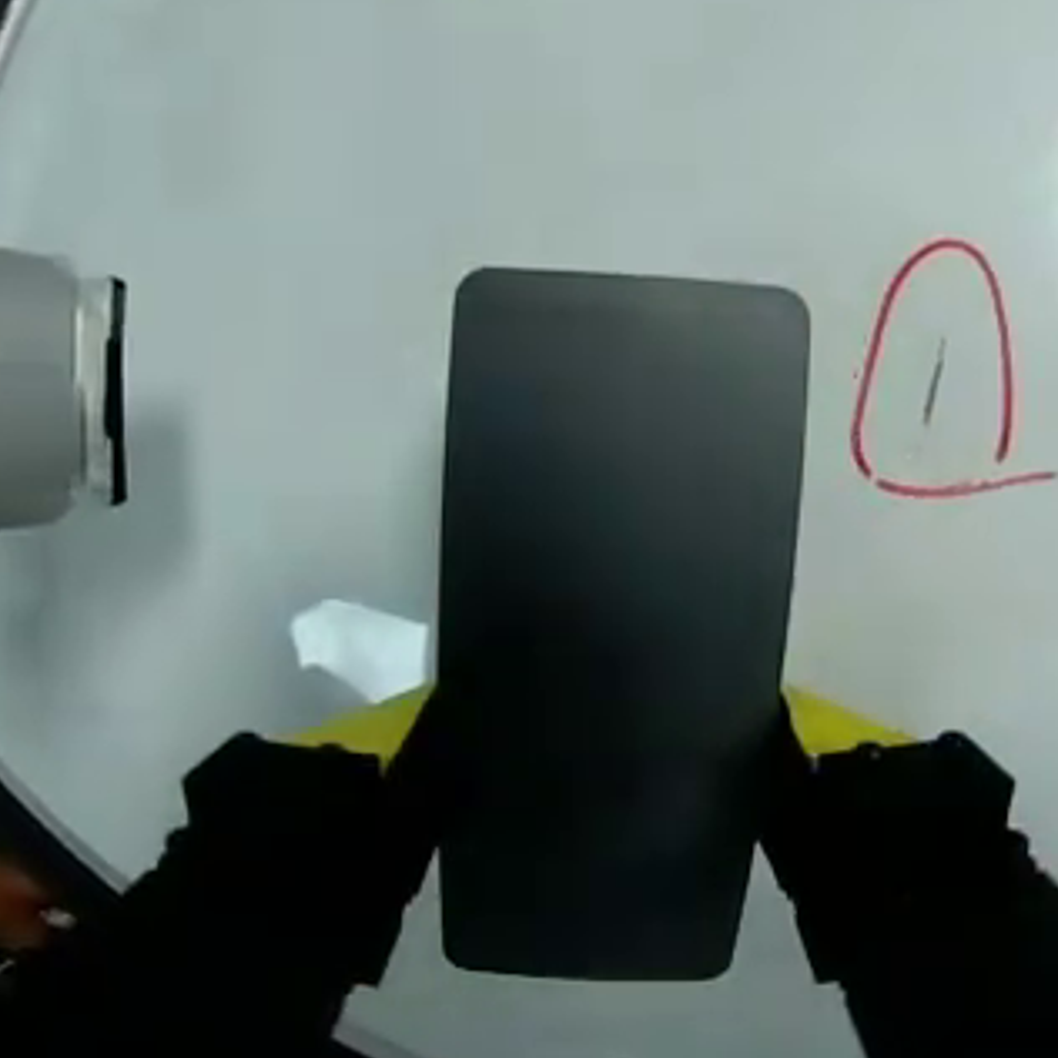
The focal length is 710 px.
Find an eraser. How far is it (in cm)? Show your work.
Position in the image: (617, 567)
Edges: (440, 617), (784, 639)
Apparent size = √((784 - 440)² + (639 - 617)²) = 345 px
Actual size ≈ 4.4 cm
Depth = focal length · actual size / apparent size = 710 · 4.4 / 345 = 9.1 cm
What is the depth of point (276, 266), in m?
0.169
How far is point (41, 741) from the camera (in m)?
0.204
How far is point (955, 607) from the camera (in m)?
0.122
